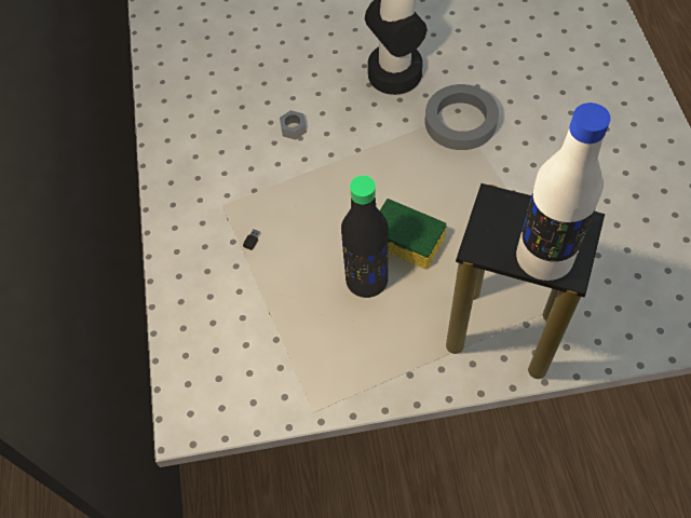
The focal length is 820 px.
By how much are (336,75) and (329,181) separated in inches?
8.48

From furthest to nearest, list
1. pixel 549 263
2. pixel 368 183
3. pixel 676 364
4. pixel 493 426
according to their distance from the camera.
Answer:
pixel 493 426 > pixel 676 364 > pixel 368 183 > pixel 549 263

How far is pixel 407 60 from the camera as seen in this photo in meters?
1.29

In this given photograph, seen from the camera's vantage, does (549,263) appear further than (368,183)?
No

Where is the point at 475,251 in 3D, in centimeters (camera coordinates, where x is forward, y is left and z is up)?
(89.3, -14.1, 0.8)

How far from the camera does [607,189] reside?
121.8cm

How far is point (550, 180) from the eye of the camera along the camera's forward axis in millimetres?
749

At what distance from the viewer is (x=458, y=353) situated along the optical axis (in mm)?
1099

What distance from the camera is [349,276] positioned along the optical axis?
3.659 feet

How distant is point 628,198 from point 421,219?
0.31 metres

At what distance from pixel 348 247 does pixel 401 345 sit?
16.3cm

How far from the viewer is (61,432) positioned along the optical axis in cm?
105.8

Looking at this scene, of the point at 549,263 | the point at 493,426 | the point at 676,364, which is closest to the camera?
the point at 549,263

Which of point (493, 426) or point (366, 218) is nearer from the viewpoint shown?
point (366, 218)

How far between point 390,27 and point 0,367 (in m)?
0.72

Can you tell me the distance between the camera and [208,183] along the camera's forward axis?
125.6 centimetres

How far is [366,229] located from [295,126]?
33.6 cm

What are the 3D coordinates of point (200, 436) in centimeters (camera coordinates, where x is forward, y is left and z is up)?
(105.8, 18.9, -23.1)

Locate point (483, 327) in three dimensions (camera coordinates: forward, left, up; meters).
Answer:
(1.116, -0.186, -0.093)

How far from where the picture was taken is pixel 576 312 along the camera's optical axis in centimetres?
112.3

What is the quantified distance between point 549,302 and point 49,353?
660 mm

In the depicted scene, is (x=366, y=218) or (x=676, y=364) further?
(x=676, y=364)

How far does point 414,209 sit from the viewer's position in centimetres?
116.7
